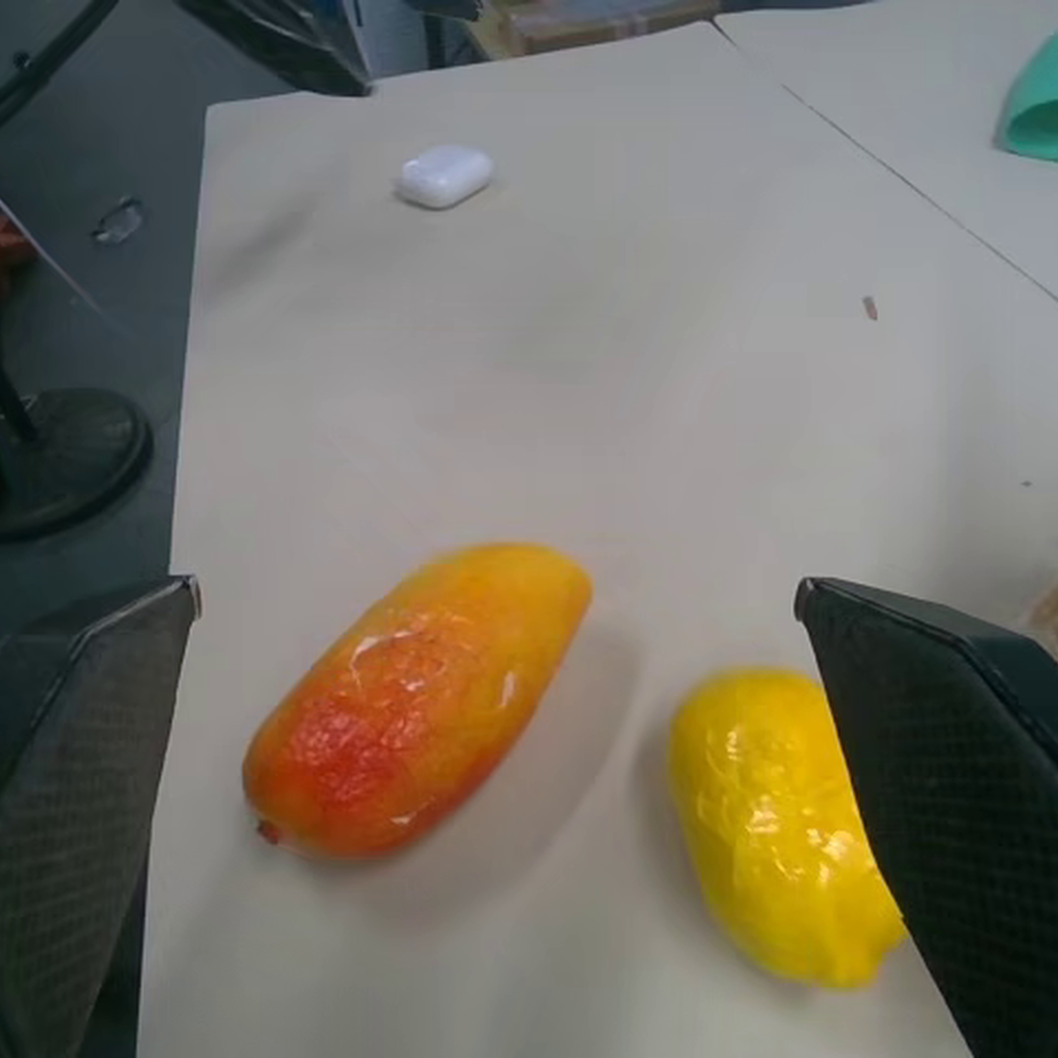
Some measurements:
**Question:** Sorting the mango and the lemon by pixel x in ascending order, which comes first, the mango or the lemon?
**Answer:** the mango

**Question:** Between saying the lemon is on the photo's right and saying it is on the photo's left, which is accurate, the first or the second?
**Answer:** the first

